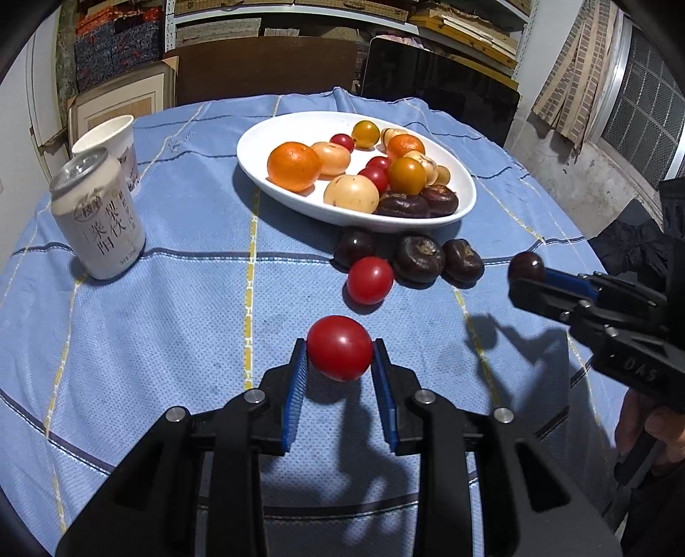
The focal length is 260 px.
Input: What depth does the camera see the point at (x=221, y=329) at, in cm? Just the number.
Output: 14.9
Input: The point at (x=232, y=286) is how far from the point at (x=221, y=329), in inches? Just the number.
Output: 1.3
